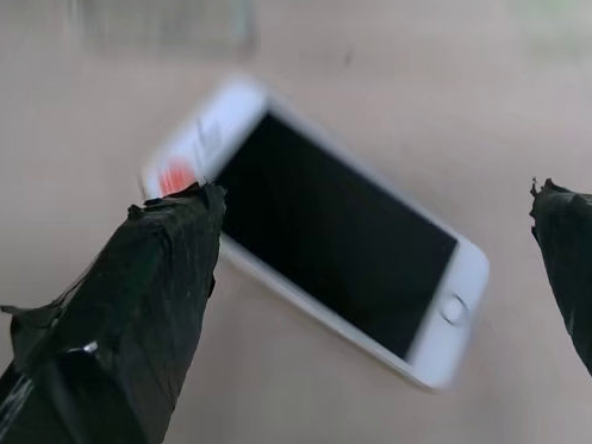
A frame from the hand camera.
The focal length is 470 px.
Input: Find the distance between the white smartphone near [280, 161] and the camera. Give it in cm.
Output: 16 centimetres
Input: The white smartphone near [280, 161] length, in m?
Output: 0.12 metres
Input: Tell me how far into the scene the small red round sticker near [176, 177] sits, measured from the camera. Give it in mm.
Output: 148 millimetres
